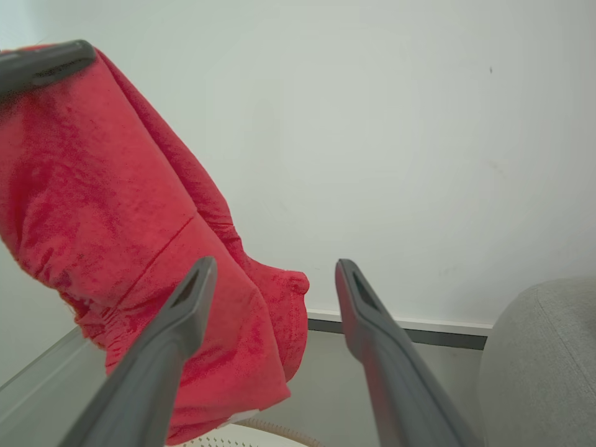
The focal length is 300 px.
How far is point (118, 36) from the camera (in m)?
0.679
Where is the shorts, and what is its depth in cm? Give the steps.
Position in the image: (118, 217)
Opposite edges: (19, 96), (272, 405)
Apparent size = √((272 - 19)² + (405 - 96)²) = 399 px
True size ≈ 20.5 cm
Depth = focal length × true size / apparent size = 300 × 20.5 / 399 = 15.4 cm
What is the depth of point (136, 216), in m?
0.142
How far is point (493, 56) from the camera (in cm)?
47.1
